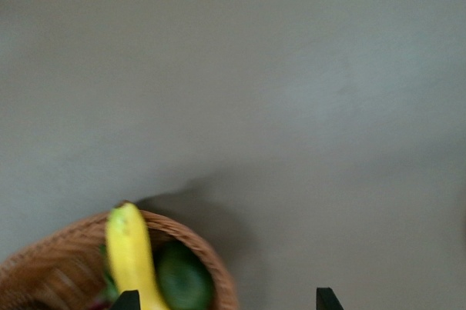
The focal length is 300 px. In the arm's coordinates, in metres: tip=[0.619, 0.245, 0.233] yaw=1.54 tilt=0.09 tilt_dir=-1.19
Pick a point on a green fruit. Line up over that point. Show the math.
Green fruit: pixel (186, 284)
Going straight down, the gripper lands at: (253, 203)
Error right in the picture ≈ -0.075 m
Error up in the picture ≈ -0.082 m
Picture right, in the arm's axes = (cos(yaw), sin(yaw)) = (cos(1.54), sin(1.54)) = (0.031, 1.000)
Picture up, in the arm's axes = (-sin(yaw), cos(yaw)) = (-1.000, 0.031)
Move = error right · picture right + error up · picture up = -0.075 · (0.031, 1.000) + (-0.082) · (-1.000, 0.031) = (0.080, -0.078) m
Goal = tip + move = (0.619, 0.245) + (0.080, -0.078) = (0.699, 0.167) m
Length of the move = √(0.080² + (-0.078)²) = 0.112 m
Lined up before the move (within 0.02 m)? 0.112 ≥ 0.02, so no
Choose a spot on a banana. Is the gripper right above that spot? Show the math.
Banana: pixel (127, 234)
Going straight down, the gripper lands at: (253, 203)
Error right in the picture ≈ -0.124 m
Error up in the picture ≈ -0.011 m
Picture right, in the arm's axes = (cos(yaw), sin(yaw)) = (cos(1.54), sin(1.54)) = (0.031, 1.000)
Picture up, in the arm's axes = (-sin(yaw), cos(yaw)) = (-1.000, 0.031)
Move = error right · picture right + error up · picture up = -0.124 · (0.031, 1.000) + (-0.011) · (-1.000, 0.031) = (0.007, -0.124) m
Goal = tip + move = (0.619, 0.245) + (0.007, -0.124) = (0.626, 0.121) m
Length of the move = √(0.007² + (-0.124)²) = 0.124 m
Lined up (within 0.02 m)? 0.124 ≥ 0.02, so no
